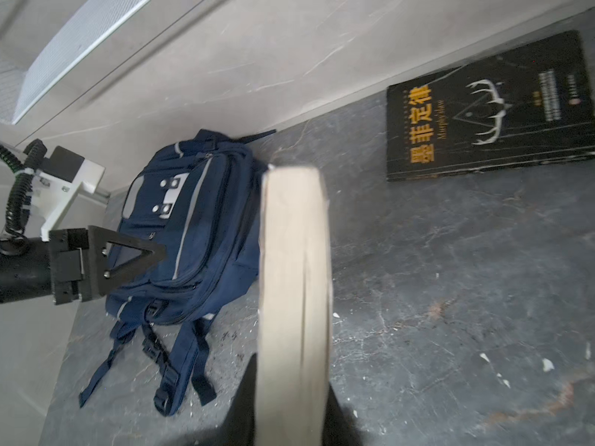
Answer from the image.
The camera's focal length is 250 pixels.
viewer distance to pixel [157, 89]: 462 mm
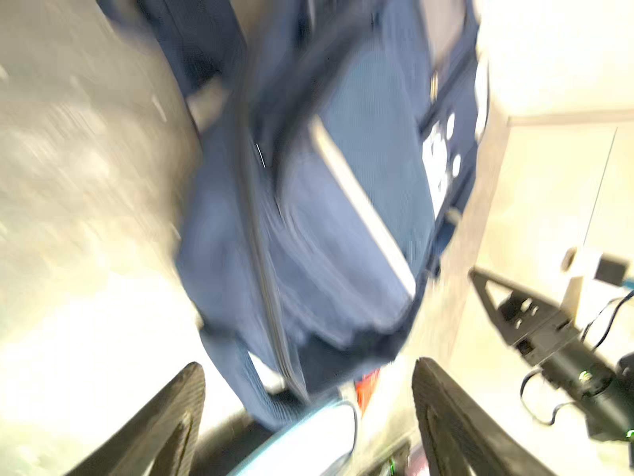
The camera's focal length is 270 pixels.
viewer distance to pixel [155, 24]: 157 mm
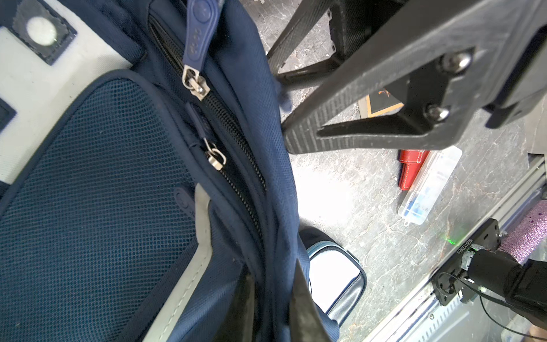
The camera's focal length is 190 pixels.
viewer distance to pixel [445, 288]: 373 mm
